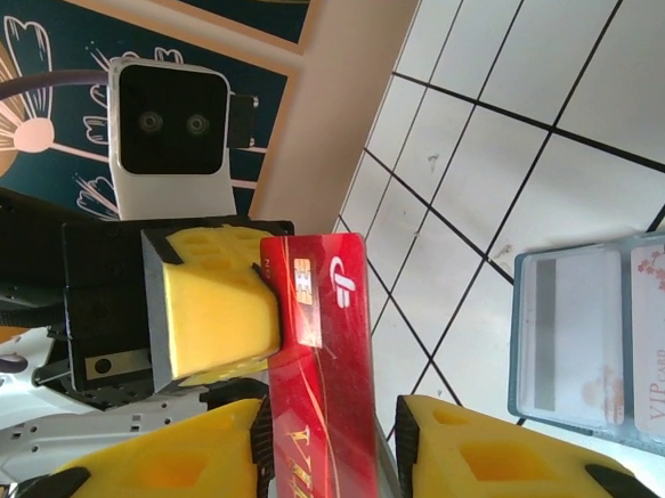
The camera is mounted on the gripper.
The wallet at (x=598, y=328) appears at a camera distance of 9.3 in.
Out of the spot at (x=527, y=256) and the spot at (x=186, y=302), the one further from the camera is the spot at (x=527, y=256).
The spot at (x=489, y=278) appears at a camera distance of 13.2 in.
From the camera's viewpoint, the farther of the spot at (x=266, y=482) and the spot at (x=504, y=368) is the spot at (x=504, y=368).
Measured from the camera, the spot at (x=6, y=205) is 8.2 in away.
